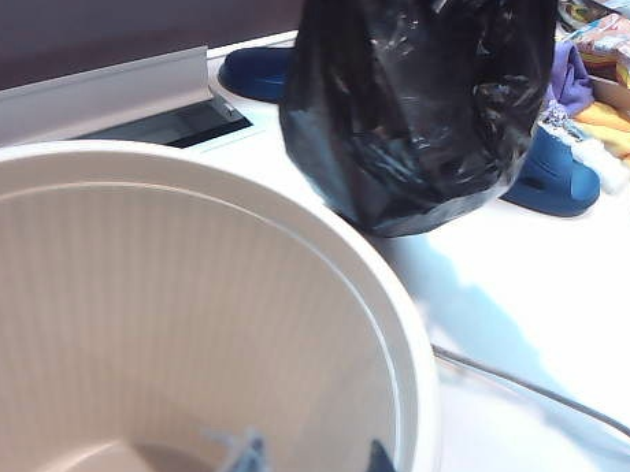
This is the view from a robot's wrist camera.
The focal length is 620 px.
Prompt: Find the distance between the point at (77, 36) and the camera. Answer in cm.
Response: 69.2 centimetres.

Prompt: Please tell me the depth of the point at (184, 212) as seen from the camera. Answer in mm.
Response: 335 millimetres.

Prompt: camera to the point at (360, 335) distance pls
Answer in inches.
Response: 11.8 inches.

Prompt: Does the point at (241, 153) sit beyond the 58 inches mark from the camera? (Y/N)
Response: N.

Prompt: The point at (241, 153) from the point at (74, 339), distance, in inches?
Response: 16.1 inches.

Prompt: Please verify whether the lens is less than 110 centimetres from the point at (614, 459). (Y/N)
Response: Y.

